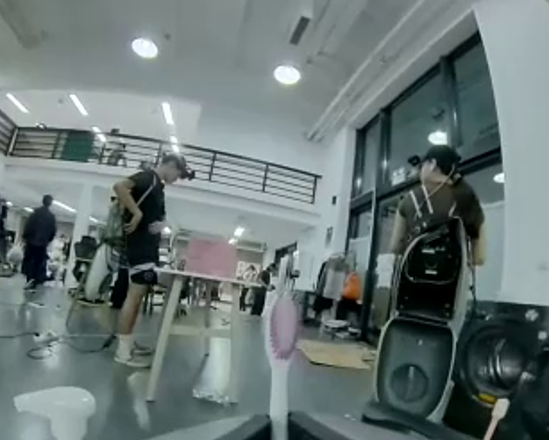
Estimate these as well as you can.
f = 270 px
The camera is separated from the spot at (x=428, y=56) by 145 in.
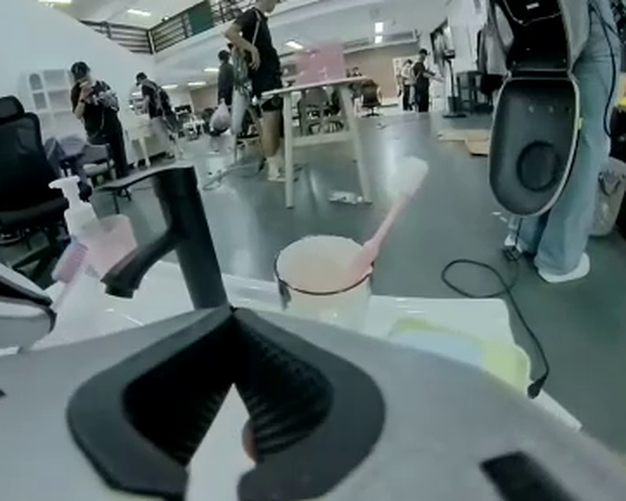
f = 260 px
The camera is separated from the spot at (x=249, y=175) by 97 in.
